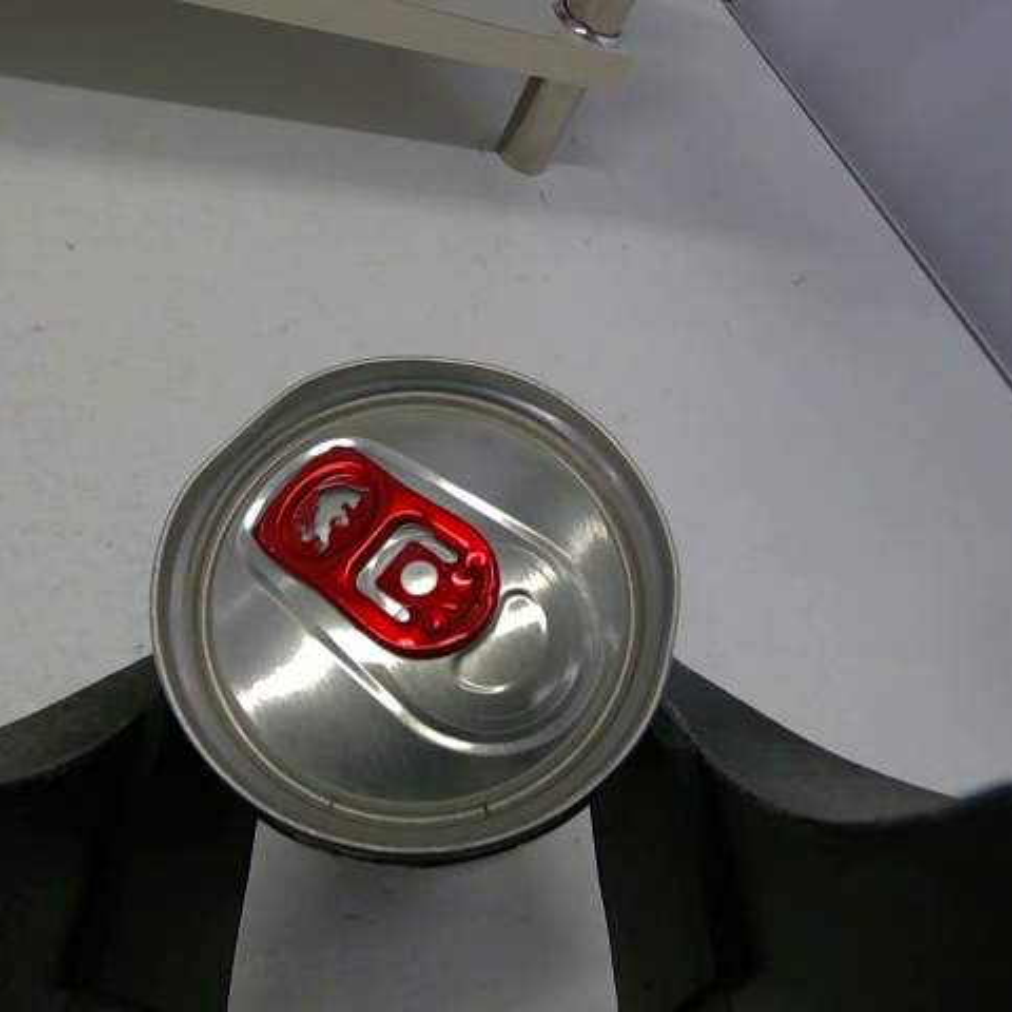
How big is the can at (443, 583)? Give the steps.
Actual size: about 5.5 cm
Edge pixels: (238, 789), (600, 427)
Apparent size = sqrt((600 - 238)^2 + (789 - 427)^2) = 512 px
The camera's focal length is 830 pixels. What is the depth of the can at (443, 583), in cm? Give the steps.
Depth = focal length * actual size / apparent size = 830 * 5.5 / 512 = 8.9 cm
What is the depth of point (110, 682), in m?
0.097
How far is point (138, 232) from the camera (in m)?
0.267
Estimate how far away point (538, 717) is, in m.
0.086
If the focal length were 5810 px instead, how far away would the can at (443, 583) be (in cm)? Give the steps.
Depth = focal length * actual size / apparent size = 5810 * 5.5 / 512 = 62.4 cm
